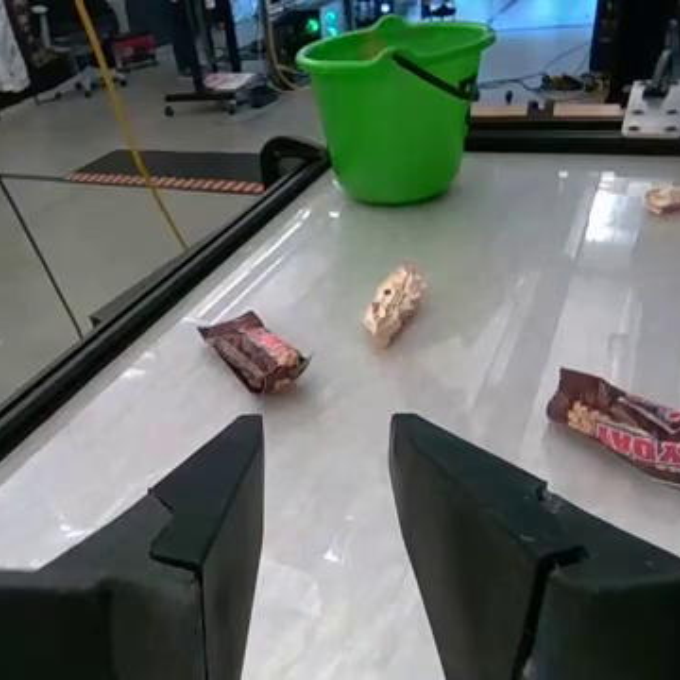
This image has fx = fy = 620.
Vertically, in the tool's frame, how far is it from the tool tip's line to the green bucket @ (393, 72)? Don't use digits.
ninety-three millimetres up
